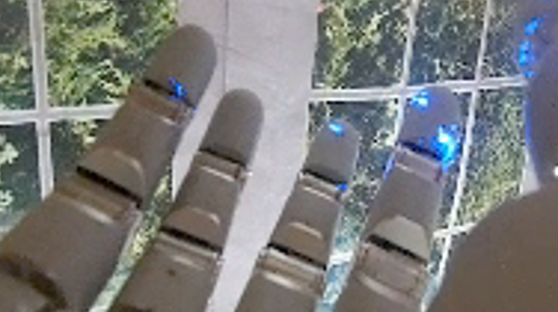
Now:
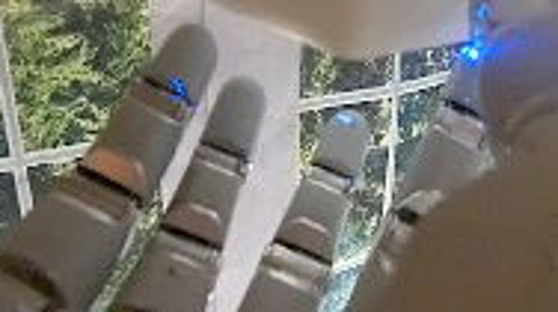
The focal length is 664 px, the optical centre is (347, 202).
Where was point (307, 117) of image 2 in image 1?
[315, 109]
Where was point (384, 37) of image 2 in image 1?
out of view
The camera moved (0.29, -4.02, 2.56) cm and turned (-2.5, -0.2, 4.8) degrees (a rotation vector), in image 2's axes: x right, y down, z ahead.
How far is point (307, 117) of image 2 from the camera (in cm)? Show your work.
Match in image 1: (315, 109)
Lens distortion: small, but non-square pixels can throw off triangulation
Estimated depth ~ 68.3 cm
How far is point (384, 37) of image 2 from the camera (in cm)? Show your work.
Match in image 1: out of view, so can't triangulate
Estimated depth ~ 12.9 cm
